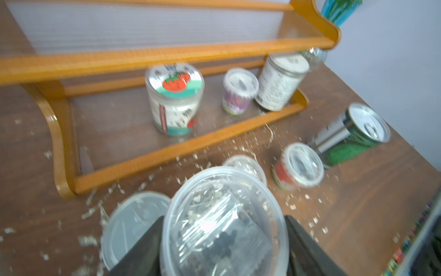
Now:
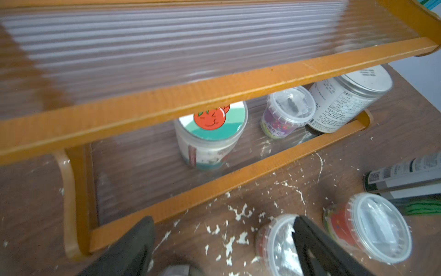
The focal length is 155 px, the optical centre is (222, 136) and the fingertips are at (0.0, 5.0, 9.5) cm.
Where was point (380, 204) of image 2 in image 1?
[305, 150]
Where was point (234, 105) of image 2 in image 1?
[193, 77]
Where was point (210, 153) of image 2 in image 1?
[176, 113]
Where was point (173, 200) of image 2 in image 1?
[148, 156]
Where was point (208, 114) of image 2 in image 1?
[173, 82]
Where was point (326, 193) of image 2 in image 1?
[274, 155]
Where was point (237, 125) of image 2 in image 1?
[196, 90]
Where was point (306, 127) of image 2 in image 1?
[259, 107]
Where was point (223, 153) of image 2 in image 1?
[188, 116]
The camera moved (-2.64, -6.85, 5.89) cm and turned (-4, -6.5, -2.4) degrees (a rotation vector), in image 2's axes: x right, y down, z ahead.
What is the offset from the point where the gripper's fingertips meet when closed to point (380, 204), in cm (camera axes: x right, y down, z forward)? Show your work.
Match in image 1: (305, 150)
Lens distortion: small
Without the rotation = (305, 150) rotated by (4, 6.5, 2.4) degrees = (328, 144)
Parallax in y = 144 - 204 = -60 px
Pixels from centre = 144 - 136 = 8 px
Depth = (focal length · move down - pixels from centre · move ahead) / parallax = (155 · (-6.85) - 8 · 5.89) / (-60) = (-1061.75 - 47.12) / (-60) = -1108.87 / (-60) = 18.5 cm
Right of the camera ≈ 18.9 cm
Down from the camera ≈ 7.6 cm
Offset = (right, down, depth) - fingertips = (18.9, 7.6, 18.5) - (0.0, 5.0, 9.5) = (18.9, 2.6, 9.0) cm
If I closed now, would that point be between the fingertips? no
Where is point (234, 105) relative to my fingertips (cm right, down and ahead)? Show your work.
Match in image 1: (193, 77)
Lens distortion: small, but non-square pixels can throw off triangulation
Depth by eye ≈ 17.5 cm
Right of the camera ≈ 1.4 cm
Down from the camera ≈ -3.2 cm
Offset = (right, down, depth) - fingertips = (1.4, -3.2, 17.5) - (0.0, 5.0, 9.5) = (1.4, -8.2, 8.0) cm
If I closed now, would that point be between the fingertips? no
